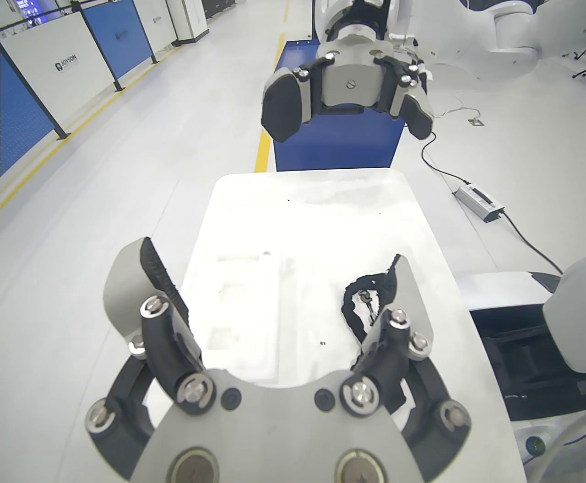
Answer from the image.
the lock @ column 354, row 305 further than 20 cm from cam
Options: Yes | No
Yes
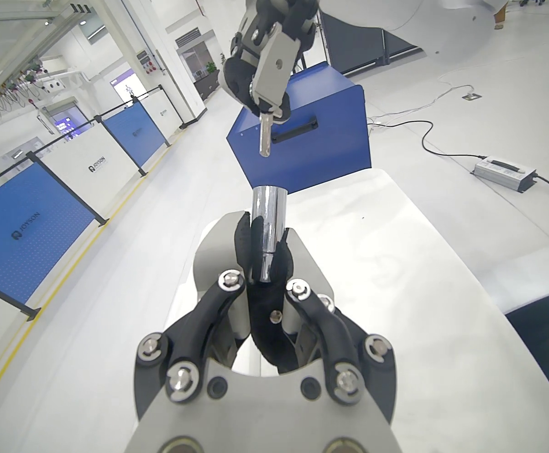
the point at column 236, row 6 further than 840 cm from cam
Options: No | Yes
No
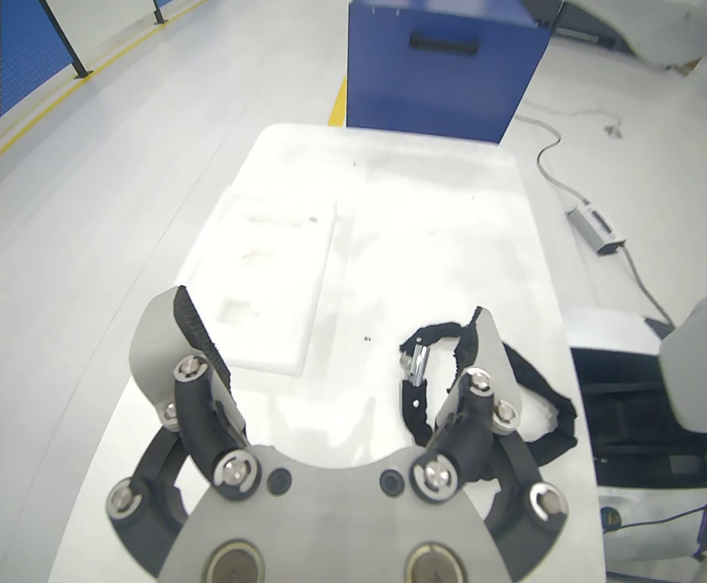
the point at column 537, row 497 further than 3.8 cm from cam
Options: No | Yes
Yes
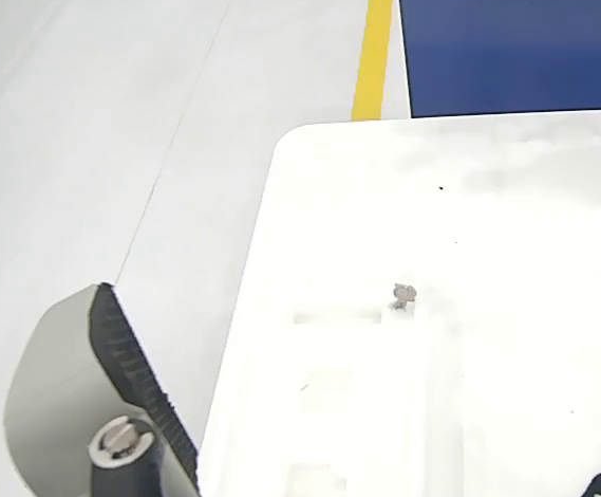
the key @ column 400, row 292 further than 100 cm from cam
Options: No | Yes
No
